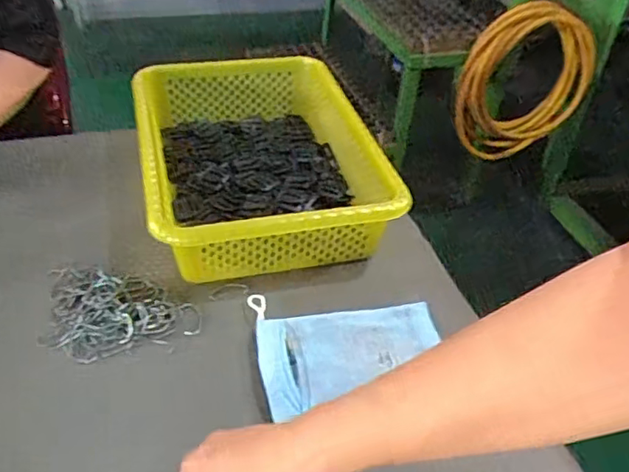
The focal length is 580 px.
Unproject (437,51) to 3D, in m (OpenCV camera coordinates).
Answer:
(0.291, -0.437, 1.374)

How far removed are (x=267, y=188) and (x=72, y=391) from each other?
0.311m

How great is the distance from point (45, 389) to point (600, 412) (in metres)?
0.421

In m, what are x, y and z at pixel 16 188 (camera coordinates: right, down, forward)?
(-0.350, -0.056, 0.674)

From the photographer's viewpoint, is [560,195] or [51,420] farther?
[560,195]

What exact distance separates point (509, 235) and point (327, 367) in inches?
59.37

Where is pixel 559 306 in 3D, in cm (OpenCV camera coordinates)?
(12.3, 3.5, 29.3)

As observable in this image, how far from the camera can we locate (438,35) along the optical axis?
1.367 m

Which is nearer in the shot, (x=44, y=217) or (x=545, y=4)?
(x=44, y=217)

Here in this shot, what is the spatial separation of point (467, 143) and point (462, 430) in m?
1.337

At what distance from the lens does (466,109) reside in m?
1.479

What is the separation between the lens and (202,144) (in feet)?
2.492

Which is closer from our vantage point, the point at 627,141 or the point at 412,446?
the point at 412,446

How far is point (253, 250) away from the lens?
569 mm

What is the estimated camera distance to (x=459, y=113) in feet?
4.852

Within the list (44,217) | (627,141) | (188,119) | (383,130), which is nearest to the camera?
(44,217)

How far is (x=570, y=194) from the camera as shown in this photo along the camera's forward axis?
72.73 inches

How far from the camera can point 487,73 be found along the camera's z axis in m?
1.408

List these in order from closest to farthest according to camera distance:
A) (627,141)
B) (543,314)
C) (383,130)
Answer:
(543,314) < (383,130) < (627,141)

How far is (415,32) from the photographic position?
147.4cm

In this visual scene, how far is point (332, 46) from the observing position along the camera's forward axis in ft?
5.510

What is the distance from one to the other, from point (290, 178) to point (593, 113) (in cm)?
133.6

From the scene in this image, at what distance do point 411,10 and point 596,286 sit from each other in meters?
1.331
